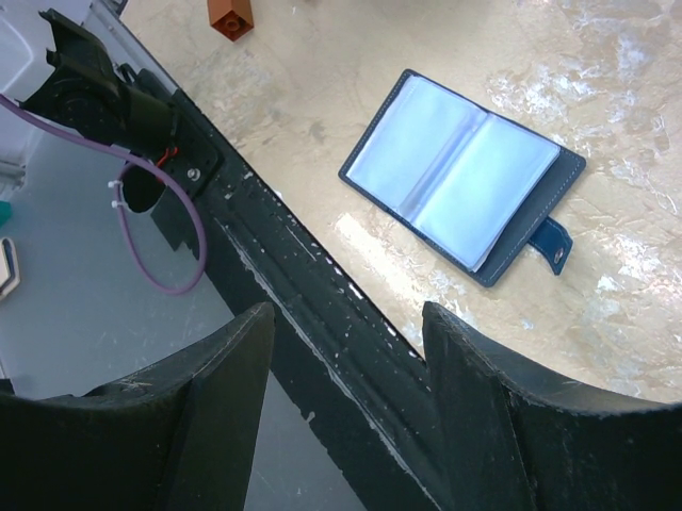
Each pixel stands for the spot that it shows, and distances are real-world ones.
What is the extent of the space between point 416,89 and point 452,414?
0.284 meters

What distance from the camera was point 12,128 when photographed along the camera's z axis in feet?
2.056

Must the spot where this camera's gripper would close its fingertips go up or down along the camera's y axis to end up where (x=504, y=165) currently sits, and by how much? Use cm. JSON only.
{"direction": "up", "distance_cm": 8.2}

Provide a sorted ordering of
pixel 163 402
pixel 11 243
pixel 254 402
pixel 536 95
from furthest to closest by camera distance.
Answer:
pixel 11 243 > pixel 536 95 > pixel 254 402 > pixel 163 402

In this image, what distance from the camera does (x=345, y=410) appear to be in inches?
13.15

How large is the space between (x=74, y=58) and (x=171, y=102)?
13.1cm

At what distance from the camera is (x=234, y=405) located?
0.102 m

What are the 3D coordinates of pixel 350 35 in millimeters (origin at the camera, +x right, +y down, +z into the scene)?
(1, -201, 370)

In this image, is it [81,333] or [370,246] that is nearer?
[370,246]

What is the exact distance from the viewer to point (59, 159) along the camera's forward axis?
604 mm

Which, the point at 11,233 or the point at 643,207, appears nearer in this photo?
the point at 643,207

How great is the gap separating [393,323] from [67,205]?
0.513 metres

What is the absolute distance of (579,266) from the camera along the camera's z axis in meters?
0.265

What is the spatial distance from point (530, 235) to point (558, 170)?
0.044 meters

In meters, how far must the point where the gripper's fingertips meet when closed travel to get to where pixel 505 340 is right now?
0.176

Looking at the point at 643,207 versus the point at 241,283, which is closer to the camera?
the point at 643,207

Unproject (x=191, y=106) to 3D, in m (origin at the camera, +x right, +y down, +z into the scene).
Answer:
(-0.177, -0.174, 0.466)

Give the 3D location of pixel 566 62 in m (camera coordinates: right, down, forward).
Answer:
(0.146, -0.135, 0.279)

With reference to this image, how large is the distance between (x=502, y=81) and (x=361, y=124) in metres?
0.116

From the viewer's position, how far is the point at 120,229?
510 mm

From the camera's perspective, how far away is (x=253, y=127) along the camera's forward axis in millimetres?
421

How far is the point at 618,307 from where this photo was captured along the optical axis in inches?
9.96

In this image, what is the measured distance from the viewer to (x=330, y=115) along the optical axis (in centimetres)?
37.4

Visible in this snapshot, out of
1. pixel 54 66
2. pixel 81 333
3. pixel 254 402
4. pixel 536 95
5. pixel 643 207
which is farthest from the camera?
pixel 81 333

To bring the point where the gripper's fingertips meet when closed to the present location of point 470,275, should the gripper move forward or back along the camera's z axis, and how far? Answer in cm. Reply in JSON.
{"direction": "forward", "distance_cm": 14.5}

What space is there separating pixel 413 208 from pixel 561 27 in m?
0.157

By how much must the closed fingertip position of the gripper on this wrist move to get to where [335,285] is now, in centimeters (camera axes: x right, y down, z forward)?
(-1.1, 0.2, 20.5)
